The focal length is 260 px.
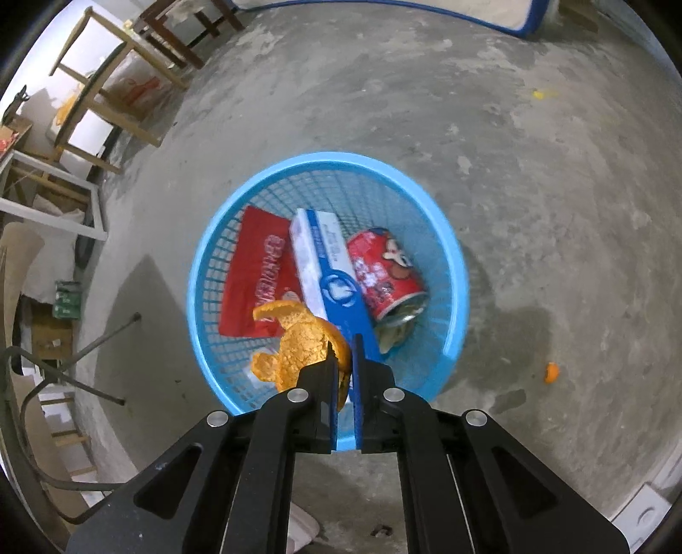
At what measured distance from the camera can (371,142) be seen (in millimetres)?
447

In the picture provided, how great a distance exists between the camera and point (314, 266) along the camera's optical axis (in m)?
0.23

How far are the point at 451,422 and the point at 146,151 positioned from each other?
1168 millimetres

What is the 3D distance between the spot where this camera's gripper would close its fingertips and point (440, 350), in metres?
0.08

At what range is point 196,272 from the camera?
0.23 meters

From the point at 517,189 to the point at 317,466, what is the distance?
61.5 centimetres

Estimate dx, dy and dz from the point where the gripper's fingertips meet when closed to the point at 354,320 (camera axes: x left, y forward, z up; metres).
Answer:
(-0.005, 0.093, 0.002)

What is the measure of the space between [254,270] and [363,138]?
1.161 ft

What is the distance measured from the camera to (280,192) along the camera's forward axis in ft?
0.79

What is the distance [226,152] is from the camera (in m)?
0.55

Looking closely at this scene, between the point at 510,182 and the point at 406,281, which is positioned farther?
the point at 510,182

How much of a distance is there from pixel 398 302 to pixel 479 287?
20.4 cm

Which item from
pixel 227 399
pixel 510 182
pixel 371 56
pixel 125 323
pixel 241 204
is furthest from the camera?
pixel 125 323

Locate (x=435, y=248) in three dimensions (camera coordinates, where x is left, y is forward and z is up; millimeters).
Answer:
(-68, 195, 25)

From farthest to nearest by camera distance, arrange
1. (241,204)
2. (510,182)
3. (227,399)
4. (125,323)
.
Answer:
(125,323) > (510,182) > (241,204) > (227,399)

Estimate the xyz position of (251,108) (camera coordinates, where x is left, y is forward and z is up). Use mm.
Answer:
(257, 557, 461)

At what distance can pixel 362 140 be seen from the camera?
453 mm

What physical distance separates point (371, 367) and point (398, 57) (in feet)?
2.30

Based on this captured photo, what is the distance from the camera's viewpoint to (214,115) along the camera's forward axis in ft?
1.97

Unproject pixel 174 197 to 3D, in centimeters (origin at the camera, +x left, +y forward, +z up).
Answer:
(47.9, 58.7, 23.1)

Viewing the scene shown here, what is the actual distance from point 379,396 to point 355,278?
0.17 m

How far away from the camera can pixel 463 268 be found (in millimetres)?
166

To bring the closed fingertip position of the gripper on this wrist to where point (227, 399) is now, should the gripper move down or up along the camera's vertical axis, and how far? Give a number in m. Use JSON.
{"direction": "down", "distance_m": 0.068}

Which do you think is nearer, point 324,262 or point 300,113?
point 324,262

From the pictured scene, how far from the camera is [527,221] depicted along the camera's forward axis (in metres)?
0.35

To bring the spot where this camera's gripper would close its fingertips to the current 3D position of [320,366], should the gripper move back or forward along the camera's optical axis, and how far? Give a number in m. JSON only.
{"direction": "back", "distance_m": 0.034}
